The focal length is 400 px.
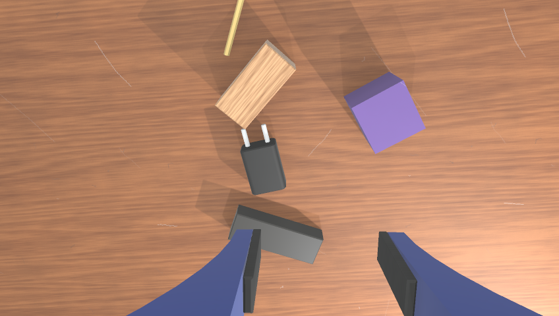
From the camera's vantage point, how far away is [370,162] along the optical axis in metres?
0.390

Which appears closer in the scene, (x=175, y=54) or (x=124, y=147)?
(x=175, y=54)

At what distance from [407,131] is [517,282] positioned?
245 mm

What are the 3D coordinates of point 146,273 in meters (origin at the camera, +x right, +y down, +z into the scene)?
(-0.146, 0.126, 0.438)

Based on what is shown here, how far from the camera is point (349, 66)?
35.8cm

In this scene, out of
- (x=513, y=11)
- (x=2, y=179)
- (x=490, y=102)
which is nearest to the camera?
(x=513, y=11)

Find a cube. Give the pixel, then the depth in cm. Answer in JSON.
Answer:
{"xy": [385, 112], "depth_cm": 32.6}

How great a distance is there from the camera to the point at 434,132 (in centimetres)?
37.9

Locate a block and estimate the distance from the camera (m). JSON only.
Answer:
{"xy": [256, 84], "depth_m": 0.327}

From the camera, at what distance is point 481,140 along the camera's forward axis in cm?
38.1

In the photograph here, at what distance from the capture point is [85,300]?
0.451m

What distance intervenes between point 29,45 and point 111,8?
0.083m

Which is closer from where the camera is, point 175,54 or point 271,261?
point 175,54

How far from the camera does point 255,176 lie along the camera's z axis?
372 mm

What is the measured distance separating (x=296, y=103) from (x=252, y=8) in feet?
0.296

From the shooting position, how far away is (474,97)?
0.367m

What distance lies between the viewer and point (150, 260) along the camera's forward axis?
43.2 cm

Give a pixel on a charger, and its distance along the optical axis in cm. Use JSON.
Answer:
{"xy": [263, 164], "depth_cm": 36.7}

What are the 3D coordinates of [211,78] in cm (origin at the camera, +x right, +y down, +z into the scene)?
(-6.1, -7.2, 36.3)

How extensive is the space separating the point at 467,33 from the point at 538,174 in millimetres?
160
